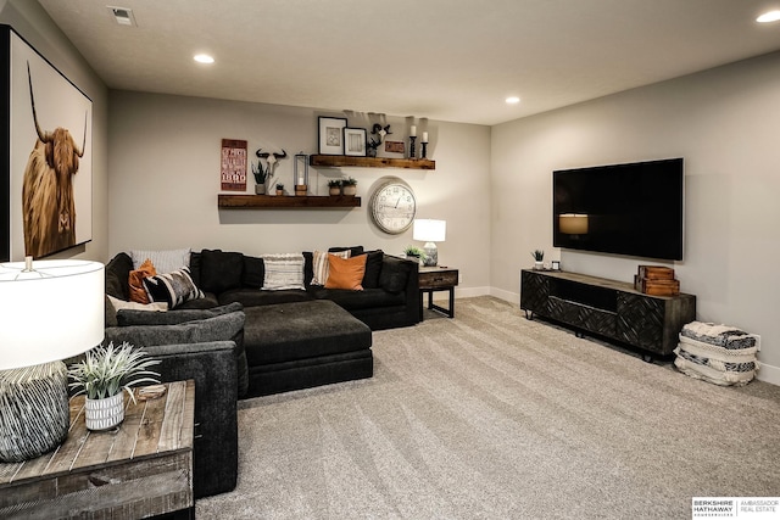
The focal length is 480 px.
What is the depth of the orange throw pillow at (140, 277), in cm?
412.9
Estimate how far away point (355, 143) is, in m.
6.008
